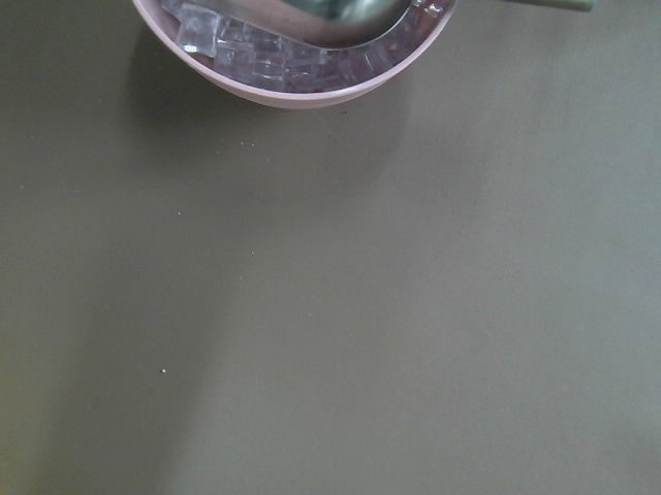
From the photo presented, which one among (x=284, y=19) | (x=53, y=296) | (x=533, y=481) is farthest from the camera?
(x=533, y=481)

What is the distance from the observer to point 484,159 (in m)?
0.367

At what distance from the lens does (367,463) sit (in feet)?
1.137

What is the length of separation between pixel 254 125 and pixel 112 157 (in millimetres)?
104

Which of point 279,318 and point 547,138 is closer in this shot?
point 279,318

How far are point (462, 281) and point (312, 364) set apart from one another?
0.420 feet

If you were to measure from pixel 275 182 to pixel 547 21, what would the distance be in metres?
0.252

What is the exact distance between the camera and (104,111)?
0.344 metres

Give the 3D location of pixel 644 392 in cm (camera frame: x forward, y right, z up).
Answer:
(36.9, 24.3, -11.4)

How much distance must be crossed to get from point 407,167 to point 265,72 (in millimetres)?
126

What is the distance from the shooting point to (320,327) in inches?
13.74

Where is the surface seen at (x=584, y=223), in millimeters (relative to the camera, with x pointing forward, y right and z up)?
(372, 196, 18)

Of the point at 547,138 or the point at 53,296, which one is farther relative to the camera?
the point at 547,138

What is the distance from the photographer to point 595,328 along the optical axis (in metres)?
0.368

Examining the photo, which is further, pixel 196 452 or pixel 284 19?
pixel 196 452

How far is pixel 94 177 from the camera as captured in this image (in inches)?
13.42

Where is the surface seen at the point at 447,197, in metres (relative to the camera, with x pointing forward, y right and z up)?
(0.363, 0.088, 0.037)

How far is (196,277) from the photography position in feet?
1.127

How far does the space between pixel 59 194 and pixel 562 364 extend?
1.283 ft

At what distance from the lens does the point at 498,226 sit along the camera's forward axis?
365 millimetres

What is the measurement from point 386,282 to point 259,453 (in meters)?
0.153

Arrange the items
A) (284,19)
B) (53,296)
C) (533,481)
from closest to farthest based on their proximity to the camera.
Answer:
(284,19)
(53,296)
(533,481)

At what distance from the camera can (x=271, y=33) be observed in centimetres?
29.6
